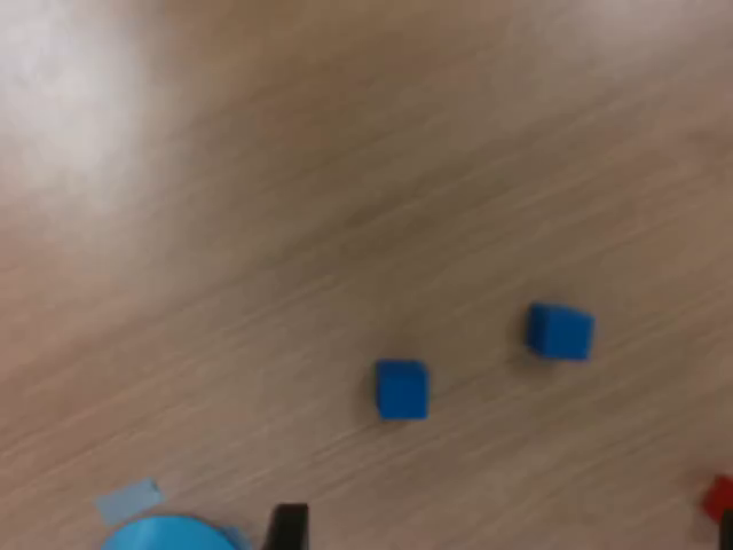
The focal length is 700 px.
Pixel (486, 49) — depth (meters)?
approximately 0.373 m
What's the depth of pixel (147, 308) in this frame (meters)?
approximately 0.369 m
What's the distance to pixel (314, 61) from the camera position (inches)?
approximately 14.3 in
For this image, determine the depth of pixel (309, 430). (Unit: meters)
approximately 0.387 m
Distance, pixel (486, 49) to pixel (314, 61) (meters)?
approximately 0.091 m
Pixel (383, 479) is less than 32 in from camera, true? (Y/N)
Y
